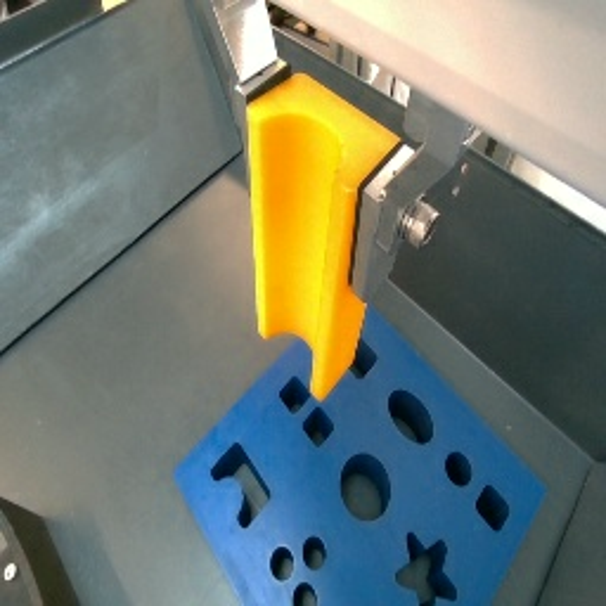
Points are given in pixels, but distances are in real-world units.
Question: Between point <98, 408> and point <119, 209>, how far is it? Reply in plain English.
Answer: Just about 20.5 cm.

Question: Which of these is closer to the viewer: point <98, 408> or point <152, 209>? Reply in plain English.
Answer: That's point <98, 408>.

Question: For point <119, 209> and point <474, 391>, how much farther from the camera is the first? Reply in plain English.
Answer: 9.5 cm, approximately.

Question: Does point <204, 517> or point <31, 275> sit farther from the camera? Reply in plain English.
Answer: Point <31, 275>.

Question: Is point <41, 126> less than 100 cm away from where the picture was taken? (yes/no)
Answer: yes

